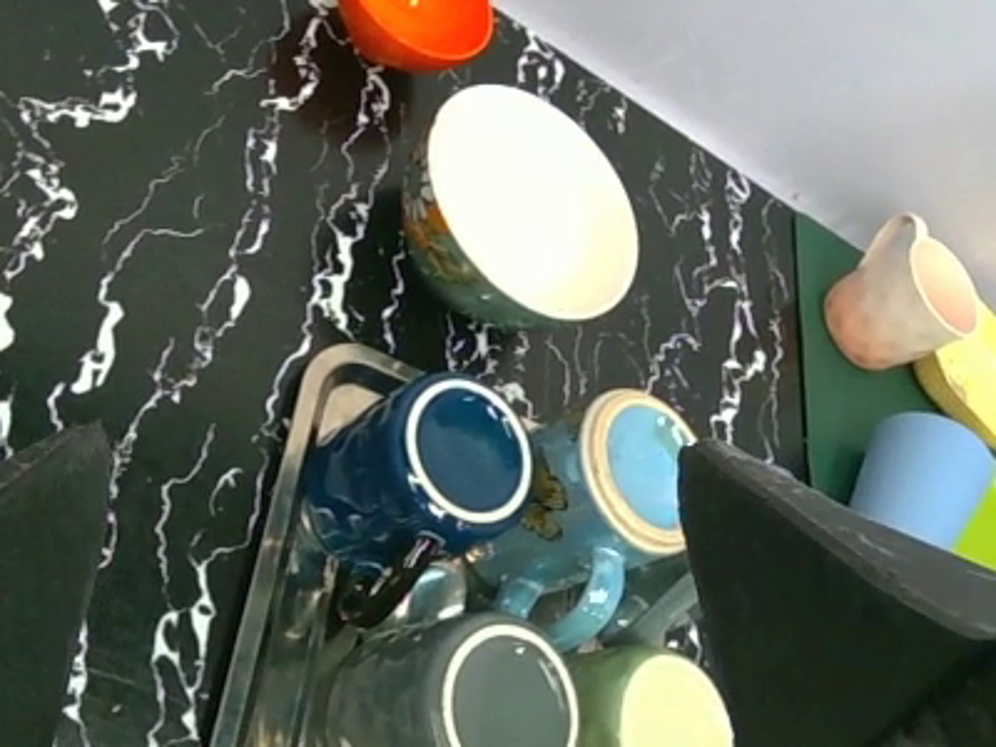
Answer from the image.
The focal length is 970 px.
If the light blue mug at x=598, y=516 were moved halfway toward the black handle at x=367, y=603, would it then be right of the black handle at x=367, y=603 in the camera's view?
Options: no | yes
yes

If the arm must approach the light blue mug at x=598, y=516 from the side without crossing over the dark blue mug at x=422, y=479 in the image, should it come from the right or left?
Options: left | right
right

